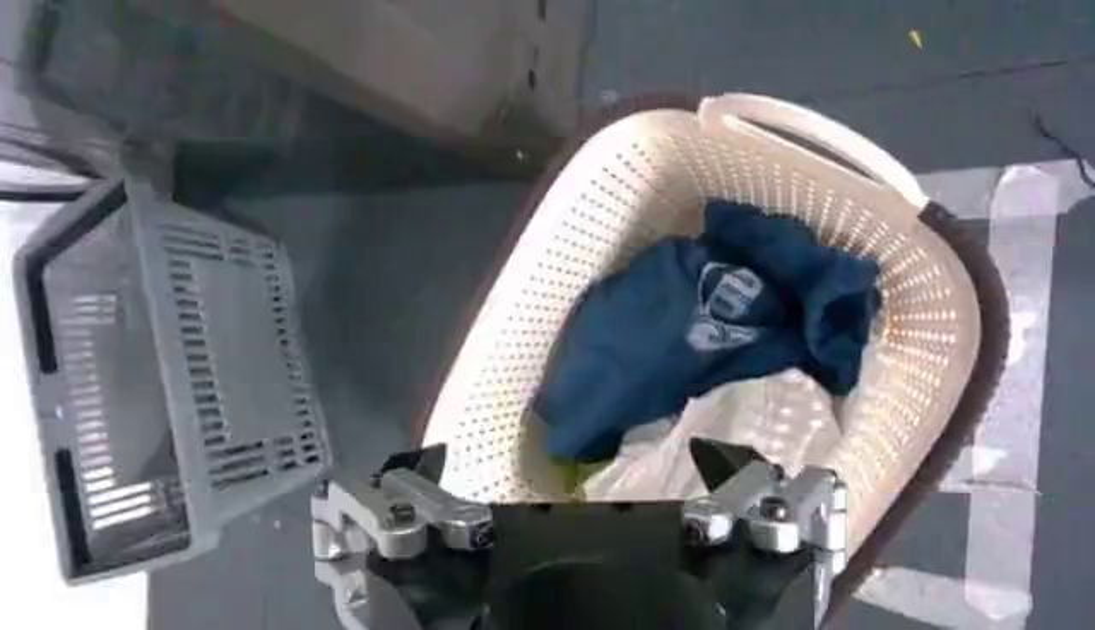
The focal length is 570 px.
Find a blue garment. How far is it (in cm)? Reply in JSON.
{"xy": [746, 302], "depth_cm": 41.5}
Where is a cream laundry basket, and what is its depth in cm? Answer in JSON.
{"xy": [671, 158], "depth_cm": 38.2}
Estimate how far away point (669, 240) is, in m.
0.448
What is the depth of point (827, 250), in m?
0.385
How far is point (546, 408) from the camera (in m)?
0.466
